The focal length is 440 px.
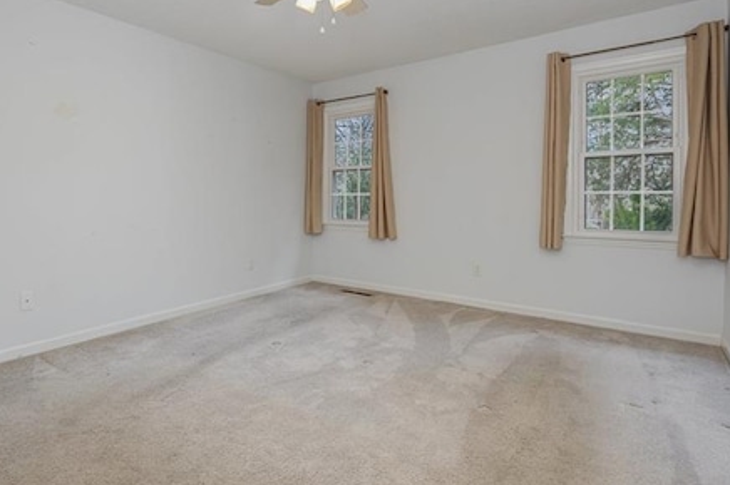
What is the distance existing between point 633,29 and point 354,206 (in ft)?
10.1

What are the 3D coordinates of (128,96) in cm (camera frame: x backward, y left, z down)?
(-329, 195, -121)

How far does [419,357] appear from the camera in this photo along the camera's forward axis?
10.2ft

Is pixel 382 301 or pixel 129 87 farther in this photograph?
pixel 382 301

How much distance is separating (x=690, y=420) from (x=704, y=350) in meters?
1.33

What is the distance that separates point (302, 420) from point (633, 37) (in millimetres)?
3796

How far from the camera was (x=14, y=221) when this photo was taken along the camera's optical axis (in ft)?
8.71

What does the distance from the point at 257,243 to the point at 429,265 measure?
188 cm

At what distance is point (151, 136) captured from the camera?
138 inches

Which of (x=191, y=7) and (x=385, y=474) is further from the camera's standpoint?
(x=191, y=7)

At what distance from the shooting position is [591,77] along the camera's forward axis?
3.91 metres

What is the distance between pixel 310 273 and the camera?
18.4 feet

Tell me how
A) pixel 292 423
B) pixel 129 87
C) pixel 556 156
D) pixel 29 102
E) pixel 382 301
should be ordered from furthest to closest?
1. pixel 382 301
2. pixel 556 156
3. pixel 129 87
4. pixel 29 102
5. pixel 292 423

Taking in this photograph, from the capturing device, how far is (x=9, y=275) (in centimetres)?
266

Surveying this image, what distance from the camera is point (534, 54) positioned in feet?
13.3

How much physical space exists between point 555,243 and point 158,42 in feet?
12.6

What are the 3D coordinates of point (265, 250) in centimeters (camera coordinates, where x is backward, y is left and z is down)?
(-488, 116, 8)

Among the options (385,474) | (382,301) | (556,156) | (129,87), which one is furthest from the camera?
(382,301)

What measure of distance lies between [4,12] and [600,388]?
14.3 ft

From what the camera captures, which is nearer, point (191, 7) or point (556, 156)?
point (191, 7)

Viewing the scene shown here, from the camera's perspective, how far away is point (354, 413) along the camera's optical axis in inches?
89.1

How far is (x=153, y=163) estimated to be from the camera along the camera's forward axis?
11.6 feet

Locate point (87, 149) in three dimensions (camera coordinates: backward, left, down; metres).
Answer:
(-3.04, 2.12, -0.71)
